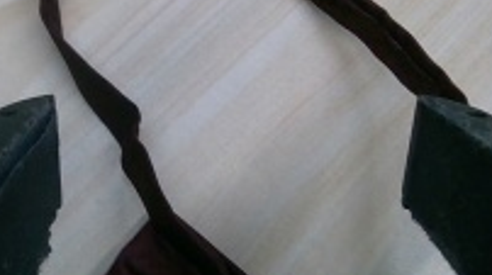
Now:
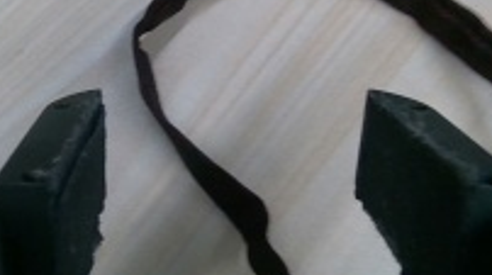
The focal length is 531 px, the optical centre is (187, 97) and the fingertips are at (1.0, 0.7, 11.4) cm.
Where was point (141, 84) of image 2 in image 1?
[43, 13]
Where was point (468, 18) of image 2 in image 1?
out of view
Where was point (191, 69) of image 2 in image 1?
[94, 12]
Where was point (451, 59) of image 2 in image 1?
[324, 17]
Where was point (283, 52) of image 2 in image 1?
[177, 4]
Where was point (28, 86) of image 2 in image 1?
out of view
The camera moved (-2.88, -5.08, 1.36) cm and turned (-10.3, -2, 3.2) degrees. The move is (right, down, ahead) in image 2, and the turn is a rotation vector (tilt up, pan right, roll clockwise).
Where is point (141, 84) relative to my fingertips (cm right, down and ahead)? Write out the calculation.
In image 1: (43, 13)
Lens distortion: small
Corrected for the turn = (43, 13) rotated by (10.3, 2, -3.2) degrees = (49, -79)
Parallax in y = -79 - 84 = -163 px
Pixels from centre = -79 - 97 = -176 px
Depth = (focal length × move down - pixels from centre × move ahead) / parallax = (531 × (-5.08) - (-176) × 1.36) / (-163) = (-2697.48 - (-239.36)) / (-163) = -2458.12 / (-163) = 15.1 cm
Right of the camera = (x - centre x) × depth / focal length = (141 - 187) × 15.1 / 531 = -1.3 cm
Down from the camera = (y - centre y) × depth / focal length = (84 - 97) × 15.1 / 531 = -0.4 cm
Offset = (right, down, depth) - fingertips = (-1.3, -0.4, 15.1) - (1.0, 0.7, 11.4) = (-2.3, -1.1, 3.7) cm
Would closing now pinch that exact spot? no
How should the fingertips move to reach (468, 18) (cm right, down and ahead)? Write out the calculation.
In image 1: out of view, so can't triangulate
Depth ≈ 15.6 cm
Right of the camera = (x - centre x) × depth / focal length = (468 - 187) × 15.6 / 531 = 8.3 cm
Down from the camera = (y - centre y) × depth / focal length = (18 - 97) × 15.6 / 531 = -2.3 cm
Offset = (right, down, depth) - fingertips = (8.3, -2.3, 15.6) - (1.0, 0.7, 11.4) = (7.3, -3.0, 4.2) cm
Would closing now pinch that exact spot? no
